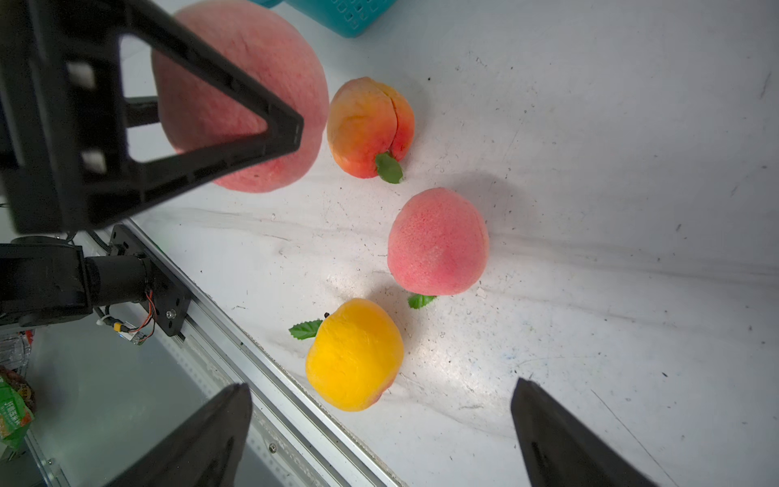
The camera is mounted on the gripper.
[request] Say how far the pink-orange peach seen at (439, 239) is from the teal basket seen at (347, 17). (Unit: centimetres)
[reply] Close to 20.1 cm.
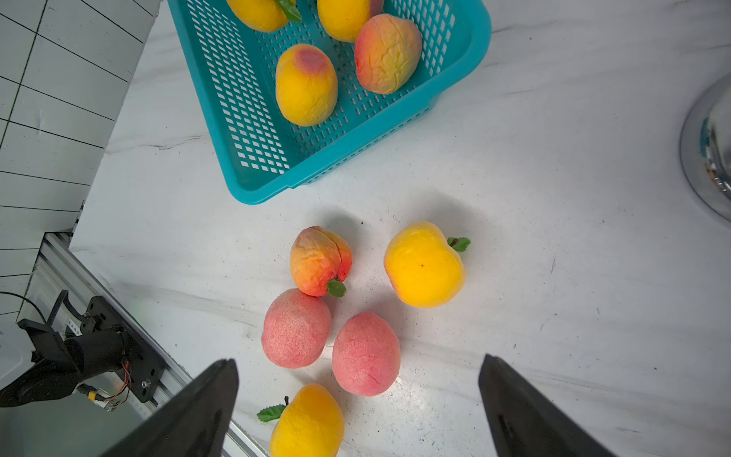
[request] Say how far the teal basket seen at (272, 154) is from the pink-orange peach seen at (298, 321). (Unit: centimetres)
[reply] Close to 19.0 cm.
